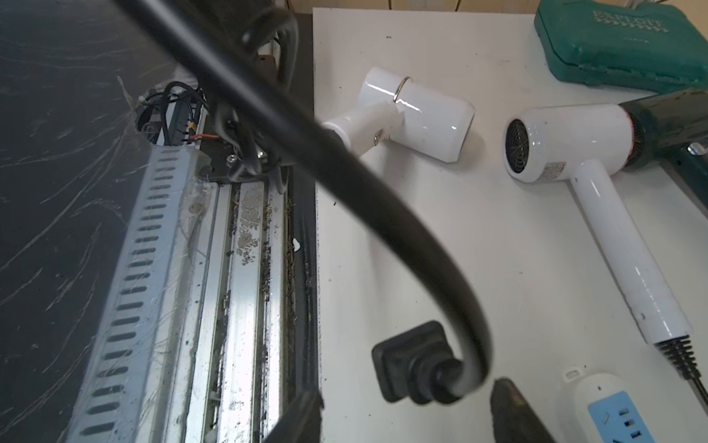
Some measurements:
The camera sees point 52,227 at a depth of 327mm.
From where the picture was taken, point 663,229 is about 313mm away.
Looking at point 252,394 and point 70,272, the camera sits closer to point 252,394.
The camera is separated from point 513,53 by 499mm.
Seen from the camera, point 639,92 lies at a depth of 440mm.
The camera's distance to point 342,26 comes out to 534mm.
